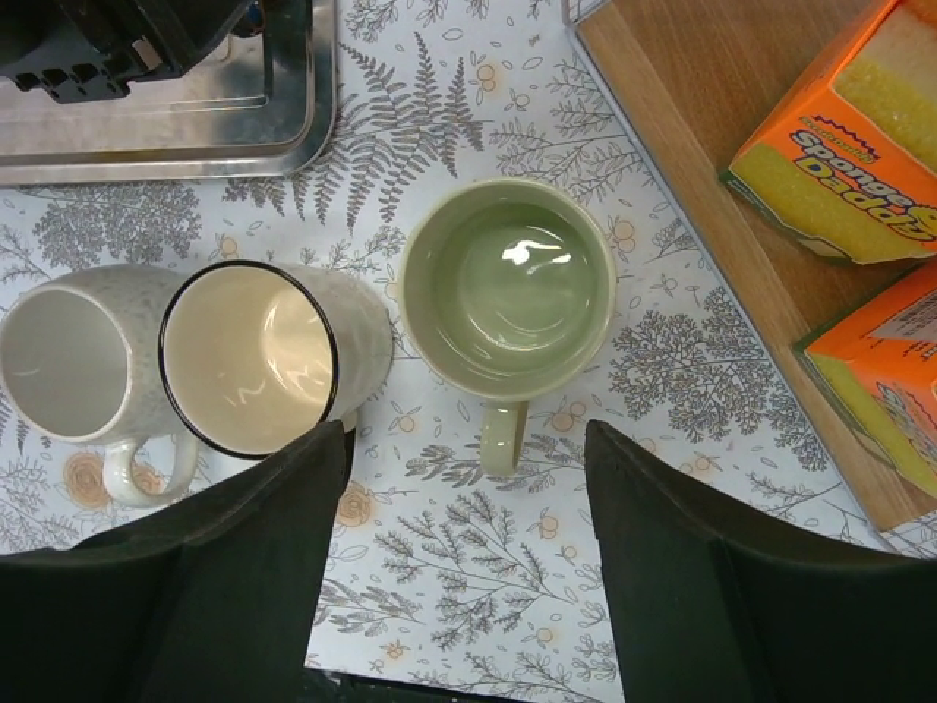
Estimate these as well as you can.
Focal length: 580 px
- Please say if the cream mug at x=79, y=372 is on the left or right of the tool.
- Should be left.
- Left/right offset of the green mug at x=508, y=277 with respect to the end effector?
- About 2.2 centimetres to the right, I think.
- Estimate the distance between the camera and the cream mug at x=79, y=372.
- Approximately 29.2 centimetres.
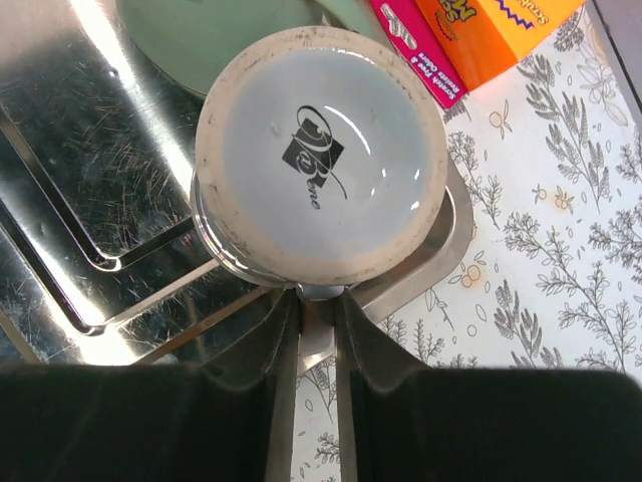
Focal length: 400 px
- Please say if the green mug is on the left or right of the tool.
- Should be left.
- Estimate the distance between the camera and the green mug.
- Approximately 18.2 centimetres.
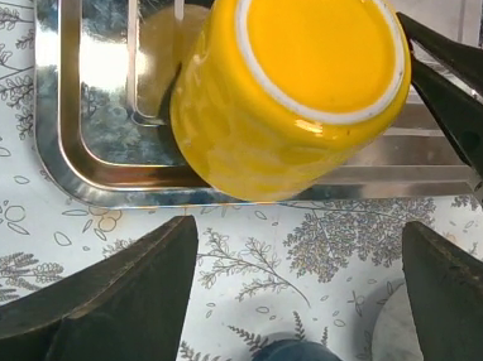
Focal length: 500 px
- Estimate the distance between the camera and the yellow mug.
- Approximately 17.8 centimetres.
